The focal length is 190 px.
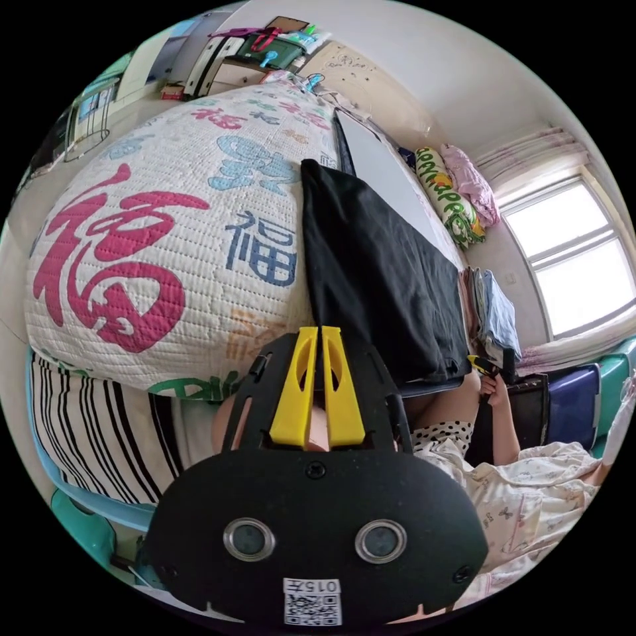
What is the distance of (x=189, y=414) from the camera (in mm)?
348

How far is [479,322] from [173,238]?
1195 mm

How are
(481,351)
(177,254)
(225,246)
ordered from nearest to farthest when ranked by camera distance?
(177,254) < (225,246) < (481,351)

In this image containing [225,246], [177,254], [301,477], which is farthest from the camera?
[225,246]

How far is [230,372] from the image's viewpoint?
25.2cm

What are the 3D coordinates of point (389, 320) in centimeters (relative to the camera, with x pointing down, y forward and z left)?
(-0.5, 29.7, -11.4)

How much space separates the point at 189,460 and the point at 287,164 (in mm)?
709

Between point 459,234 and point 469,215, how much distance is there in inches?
10.29

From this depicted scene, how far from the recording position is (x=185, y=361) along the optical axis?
19.9 cm

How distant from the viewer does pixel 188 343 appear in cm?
18.3

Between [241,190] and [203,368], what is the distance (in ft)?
0.90

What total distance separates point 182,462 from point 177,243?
46.6 cm

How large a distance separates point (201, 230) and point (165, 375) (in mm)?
197

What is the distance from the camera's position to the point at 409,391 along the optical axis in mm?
311

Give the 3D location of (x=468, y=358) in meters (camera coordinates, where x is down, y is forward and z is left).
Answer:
(0.136, 0.573, -0.564)

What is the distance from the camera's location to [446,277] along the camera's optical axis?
0.65m

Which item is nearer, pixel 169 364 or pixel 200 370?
pixel 169 364

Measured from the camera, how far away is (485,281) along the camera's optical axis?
84.3 cm

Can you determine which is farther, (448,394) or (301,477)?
(448,394)

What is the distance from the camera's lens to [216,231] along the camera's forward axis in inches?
7.23

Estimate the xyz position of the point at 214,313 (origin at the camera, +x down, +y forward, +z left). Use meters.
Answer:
(-0.011, 0.183, 0.117)

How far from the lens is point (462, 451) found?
46.6cm

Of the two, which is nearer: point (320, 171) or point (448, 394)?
point (320, 171)
